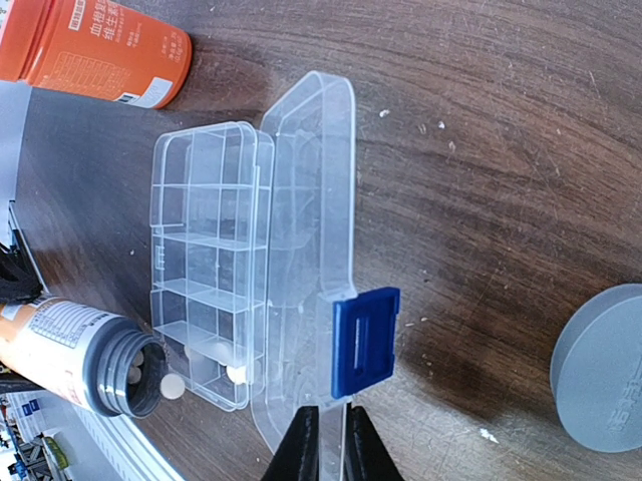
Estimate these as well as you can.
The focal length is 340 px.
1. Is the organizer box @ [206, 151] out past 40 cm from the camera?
no
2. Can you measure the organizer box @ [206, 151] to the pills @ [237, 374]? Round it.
10 cm
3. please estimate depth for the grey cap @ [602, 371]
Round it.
7 cm
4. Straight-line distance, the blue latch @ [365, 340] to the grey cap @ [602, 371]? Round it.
7 cm
